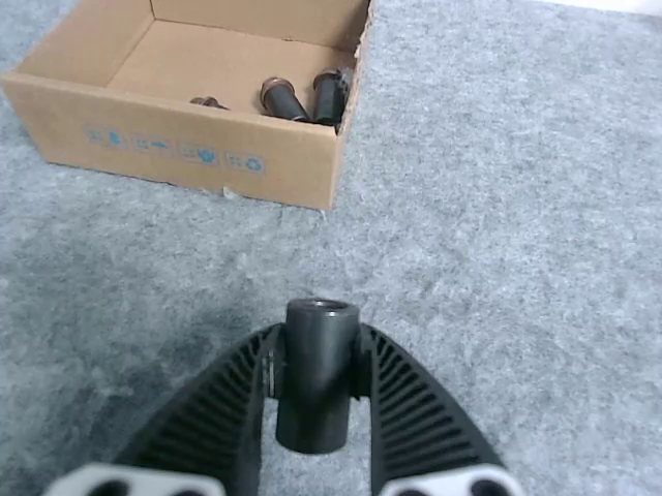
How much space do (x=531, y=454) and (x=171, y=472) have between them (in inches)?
5.58

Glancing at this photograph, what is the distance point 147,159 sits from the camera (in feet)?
0.736

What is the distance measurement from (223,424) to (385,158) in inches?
7.68

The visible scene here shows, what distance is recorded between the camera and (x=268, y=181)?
223 millimetres

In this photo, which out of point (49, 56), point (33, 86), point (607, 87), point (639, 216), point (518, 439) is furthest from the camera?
point (607, 87)

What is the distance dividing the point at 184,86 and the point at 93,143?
8.1cm

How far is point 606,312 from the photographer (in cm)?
21.0

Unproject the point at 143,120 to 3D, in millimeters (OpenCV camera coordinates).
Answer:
(-87, -56, 204)

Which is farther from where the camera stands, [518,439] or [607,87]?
[607,87]

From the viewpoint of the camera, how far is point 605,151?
0.276 m

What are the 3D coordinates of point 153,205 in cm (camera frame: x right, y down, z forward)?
(-9.3, -2.1, 22.9)

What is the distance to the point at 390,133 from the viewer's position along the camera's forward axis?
0.272 metres

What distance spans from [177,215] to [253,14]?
16.2cm

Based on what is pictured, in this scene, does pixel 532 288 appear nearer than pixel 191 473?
No

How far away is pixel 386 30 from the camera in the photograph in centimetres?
33.8

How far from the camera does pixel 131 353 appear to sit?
0.184 metres

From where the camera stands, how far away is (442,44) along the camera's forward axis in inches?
13.05

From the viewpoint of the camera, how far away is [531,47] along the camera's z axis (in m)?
0.337

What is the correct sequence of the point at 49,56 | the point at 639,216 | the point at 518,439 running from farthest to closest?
the point at 639,216, the point at 49,56, the point at 518,439

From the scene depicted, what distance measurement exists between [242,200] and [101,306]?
0.080 meters

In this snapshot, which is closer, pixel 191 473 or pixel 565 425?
pixel 191 473

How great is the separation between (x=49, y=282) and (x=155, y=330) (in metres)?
0.053

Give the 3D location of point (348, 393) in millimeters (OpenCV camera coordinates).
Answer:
(1, 38, 124)
